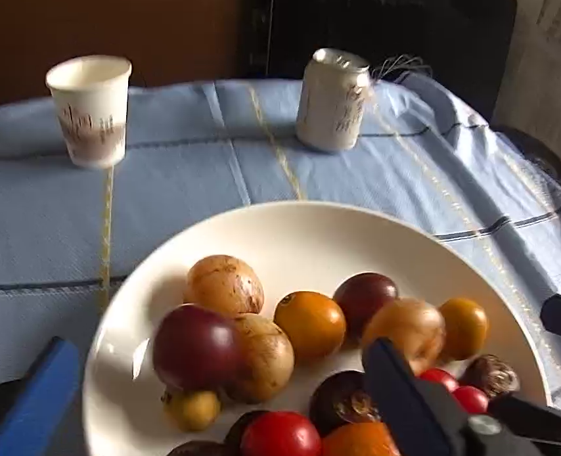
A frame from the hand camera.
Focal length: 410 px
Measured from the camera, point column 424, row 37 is 116.9 cm away.
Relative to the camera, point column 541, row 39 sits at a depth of 118.5 cm.
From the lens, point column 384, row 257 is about 27.5 cm away.
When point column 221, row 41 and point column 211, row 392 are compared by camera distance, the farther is point column 221, row 41.
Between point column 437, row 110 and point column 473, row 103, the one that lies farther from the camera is point column 473, row 103.
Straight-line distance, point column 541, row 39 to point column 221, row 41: 120.1 cm.
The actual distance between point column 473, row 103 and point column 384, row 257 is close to 138.8 cm.
